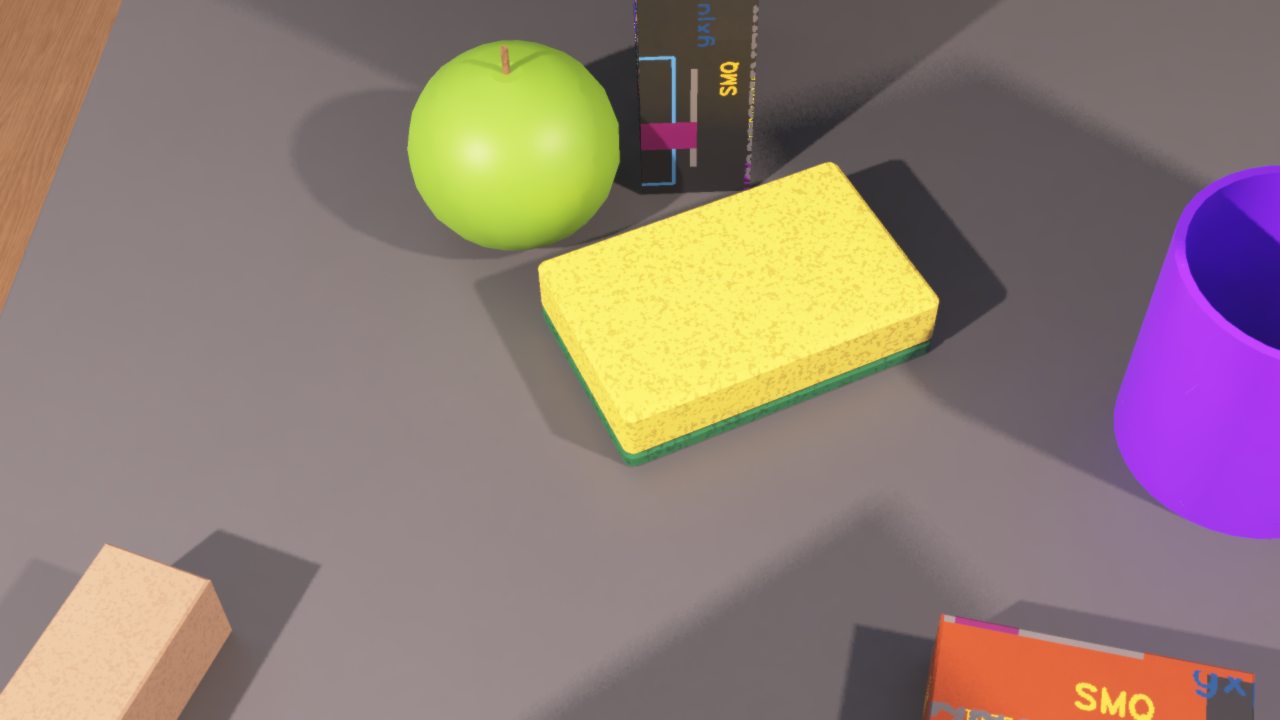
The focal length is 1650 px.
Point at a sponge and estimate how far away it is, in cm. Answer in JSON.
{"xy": [735, 311], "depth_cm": 52.0}
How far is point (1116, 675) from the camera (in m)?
0.441
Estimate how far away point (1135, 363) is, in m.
0.499
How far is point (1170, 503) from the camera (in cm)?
50.1
